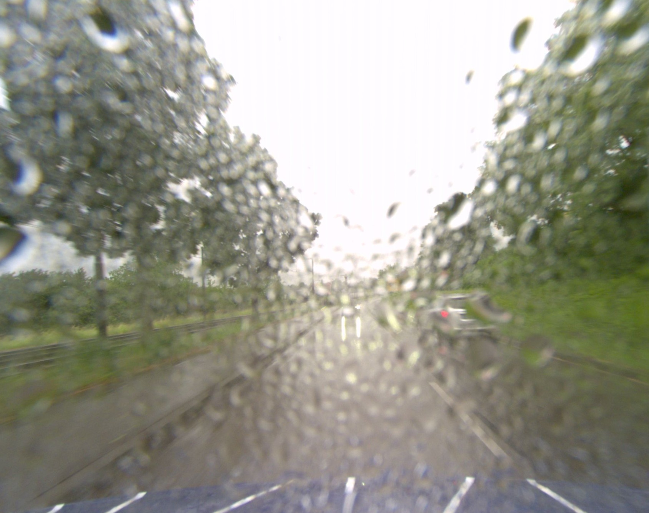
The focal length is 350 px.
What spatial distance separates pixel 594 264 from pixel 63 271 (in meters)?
61.5

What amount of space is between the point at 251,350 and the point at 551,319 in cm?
931

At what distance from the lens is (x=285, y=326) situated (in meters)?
18.2

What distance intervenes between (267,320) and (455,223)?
101 ft

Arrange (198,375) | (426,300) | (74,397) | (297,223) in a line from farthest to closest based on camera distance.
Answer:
1. (426,300)
2. (297,223)
3. (198,375)
4. (74,397)

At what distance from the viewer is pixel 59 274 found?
162 feet

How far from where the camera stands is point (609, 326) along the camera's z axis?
328 inches

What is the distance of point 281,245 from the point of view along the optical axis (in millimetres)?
21340

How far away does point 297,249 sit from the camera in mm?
18636

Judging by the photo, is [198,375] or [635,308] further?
[635,308]

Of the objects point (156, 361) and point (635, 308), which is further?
point (635, 308)

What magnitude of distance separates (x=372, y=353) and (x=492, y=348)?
11.8 feet

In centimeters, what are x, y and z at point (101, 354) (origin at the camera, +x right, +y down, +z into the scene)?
(-406, 184, 664)

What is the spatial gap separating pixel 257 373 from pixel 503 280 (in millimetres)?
26906

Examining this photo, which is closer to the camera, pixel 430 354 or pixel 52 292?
pixel 430 354

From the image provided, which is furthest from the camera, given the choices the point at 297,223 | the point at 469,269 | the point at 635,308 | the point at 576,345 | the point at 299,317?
the point at 469,269

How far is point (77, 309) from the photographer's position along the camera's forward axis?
4512 centimetres

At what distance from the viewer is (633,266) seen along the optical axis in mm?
14634

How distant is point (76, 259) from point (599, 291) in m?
15.2

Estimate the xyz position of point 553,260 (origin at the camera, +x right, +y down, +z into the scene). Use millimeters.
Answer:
(15020, 248, 21828)

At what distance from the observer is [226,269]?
17855 mm

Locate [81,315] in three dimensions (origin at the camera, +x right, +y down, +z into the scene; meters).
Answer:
(-29.42, 7.44, 44.93)

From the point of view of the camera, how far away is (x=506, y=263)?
96.4ft
